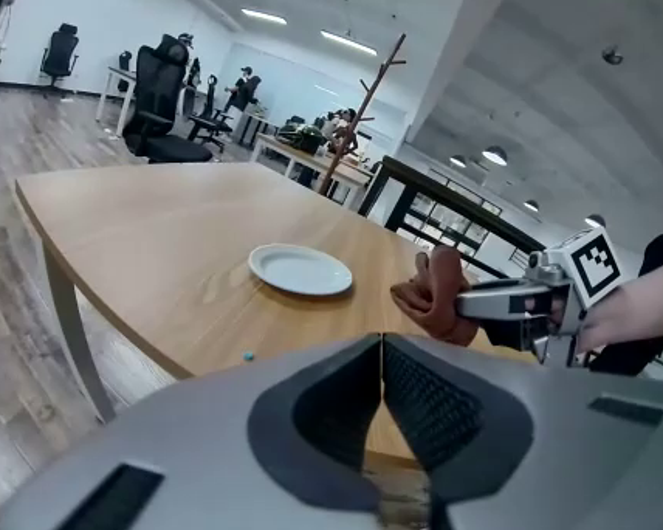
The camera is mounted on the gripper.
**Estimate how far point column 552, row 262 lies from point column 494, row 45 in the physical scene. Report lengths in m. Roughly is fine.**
The distance is about 4.44 metres.

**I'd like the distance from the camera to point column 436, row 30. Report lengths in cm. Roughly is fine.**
247 centimetres, roughly.

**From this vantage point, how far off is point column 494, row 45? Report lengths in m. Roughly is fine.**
2.06 metres.

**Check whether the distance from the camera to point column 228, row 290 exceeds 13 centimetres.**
yep

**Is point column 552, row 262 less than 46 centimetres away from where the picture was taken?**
yep

